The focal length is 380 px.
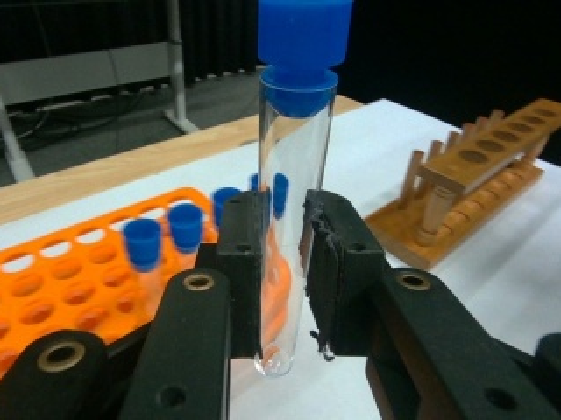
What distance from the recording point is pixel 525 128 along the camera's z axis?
0.36 metres

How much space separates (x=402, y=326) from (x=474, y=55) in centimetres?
112.4

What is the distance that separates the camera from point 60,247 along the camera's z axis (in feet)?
0.80

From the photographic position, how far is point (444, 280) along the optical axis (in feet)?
1.02

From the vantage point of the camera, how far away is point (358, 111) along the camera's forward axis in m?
0.57

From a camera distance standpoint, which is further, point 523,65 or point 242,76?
point 242,76

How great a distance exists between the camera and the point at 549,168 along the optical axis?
0.48 metres

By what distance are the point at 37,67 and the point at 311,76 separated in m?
1.70

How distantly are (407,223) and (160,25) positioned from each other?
2.10 metres

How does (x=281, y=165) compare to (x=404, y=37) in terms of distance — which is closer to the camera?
(x=281, y=165)

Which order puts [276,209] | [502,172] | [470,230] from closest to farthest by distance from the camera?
1. [276,209]
2. [470,230]
3. [502,172]

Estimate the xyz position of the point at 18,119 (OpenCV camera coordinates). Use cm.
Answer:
(-126.8, -43.8, 172.7)

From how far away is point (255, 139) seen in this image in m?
0.52

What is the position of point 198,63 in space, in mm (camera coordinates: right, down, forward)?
(-501, -894, 2287)

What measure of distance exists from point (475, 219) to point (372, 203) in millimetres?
91

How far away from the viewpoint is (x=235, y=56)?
245.4 centimetres

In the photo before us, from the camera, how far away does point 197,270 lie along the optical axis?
74mm

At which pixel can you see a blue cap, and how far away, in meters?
[304, 37], 0.060 meters
